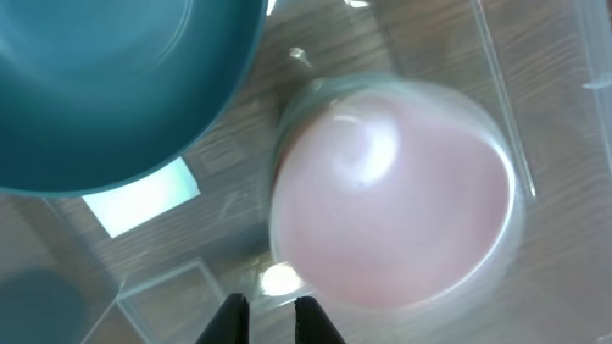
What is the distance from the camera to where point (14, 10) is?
179 mm

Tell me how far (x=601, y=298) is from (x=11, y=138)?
0.39 meters

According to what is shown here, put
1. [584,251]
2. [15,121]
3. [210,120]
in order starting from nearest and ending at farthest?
[210,120] → [15,121] → [584,251]

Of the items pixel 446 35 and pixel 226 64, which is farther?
pixel 446 35

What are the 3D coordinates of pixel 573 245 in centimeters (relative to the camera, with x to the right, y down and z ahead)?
(18.7, 5.2, 29.1)

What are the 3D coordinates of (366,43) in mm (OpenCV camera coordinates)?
(34, -74, 231)

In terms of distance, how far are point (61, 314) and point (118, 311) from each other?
44mm

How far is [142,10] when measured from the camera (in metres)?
0.19

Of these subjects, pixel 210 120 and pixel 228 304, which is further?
pixel 210 120

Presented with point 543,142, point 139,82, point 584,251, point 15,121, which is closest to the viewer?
point 15,121

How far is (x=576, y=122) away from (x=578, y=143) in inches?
0.57

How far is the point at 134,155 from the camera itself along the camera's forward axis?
15.8cm

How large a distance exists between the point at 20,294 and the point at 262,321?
0.584 feet

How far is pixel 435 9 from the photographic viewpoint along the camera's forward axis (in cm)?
22.8

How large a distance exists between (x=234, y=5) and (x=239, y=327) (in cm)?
13.6

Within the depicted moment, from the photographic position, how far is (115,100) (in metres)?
0.19

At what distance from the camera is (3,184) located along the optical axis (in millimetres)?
143

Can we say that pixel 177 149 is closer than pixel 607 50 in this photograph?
Yes

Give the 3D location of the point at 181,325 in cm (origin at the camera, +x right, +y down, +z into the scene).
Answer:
(-9.4, 11.4, 28.9)

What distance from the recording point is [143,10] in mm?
188

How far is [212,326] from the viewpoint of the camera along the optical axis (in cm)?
7.3

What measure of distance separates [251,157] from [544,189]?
0.638 ft

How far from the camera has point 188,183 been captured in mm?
249
